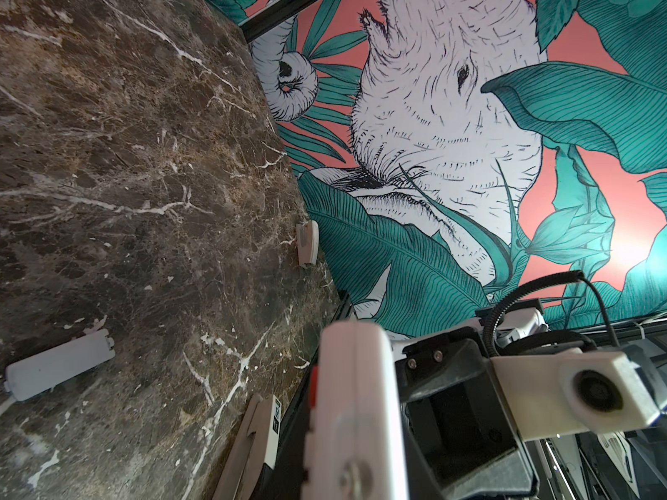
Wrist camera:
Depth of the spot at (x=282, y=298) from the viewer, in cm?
54.0 centimeters

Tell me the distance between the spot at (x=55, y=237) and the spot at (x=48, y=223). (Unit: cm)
1.2 centimeters

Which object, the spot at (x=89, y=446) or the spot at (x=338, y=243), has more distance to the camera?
the spot at (x=338, y=243)

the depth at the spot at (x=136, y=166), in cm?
33.4 centimeters

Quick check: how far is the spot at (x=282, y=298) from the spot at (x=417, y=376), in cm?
38.0 centimeters

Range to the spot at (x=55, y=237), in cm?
24.8 centimeters

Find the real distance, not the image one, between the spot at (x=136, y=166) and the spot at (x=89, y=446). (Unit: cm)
25.7 centimeters

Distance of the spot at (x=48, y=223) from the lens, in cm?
24.7 centimeters

